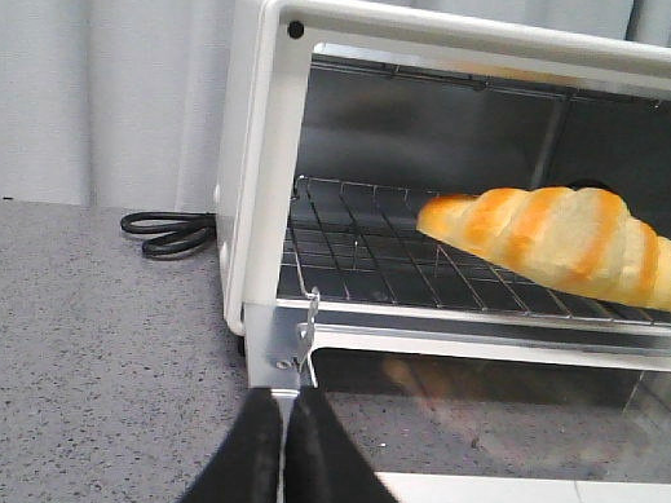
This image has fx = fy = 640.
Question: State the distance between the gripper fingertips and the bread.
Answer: 26 centimetres

